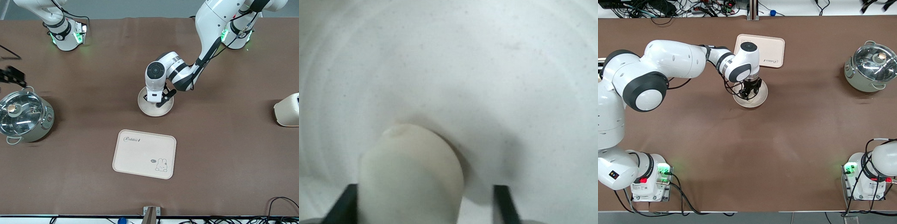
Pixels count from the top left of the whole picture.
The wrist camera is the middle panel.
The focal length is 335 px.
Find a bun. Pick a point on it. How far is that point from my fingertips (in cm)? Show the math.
Where the fingertips would meet: at (427, 213), depth ≈ 16.4 cm
Bun: at (412, 204), depth ≈ 13.3 cm
Forward = object depth − fingertip depth = 13.3 − 16.4 = -3.1 cm
Right of the fingertips ≈ -0.4 cm
Down from the fingertips ≈ -1.5 cm
Straight-line distance = √(forward² + right² + down²) = √((-3.1)² + (-0.4)² + (-1.5)²) = 3.5 cm
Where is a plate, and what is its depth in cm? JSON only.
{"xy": [515, 32], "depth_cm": 14.1}
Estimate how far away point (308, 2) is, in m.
0.134
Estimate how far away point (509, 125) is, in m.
0.154
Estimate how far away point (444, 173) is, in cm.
13.9
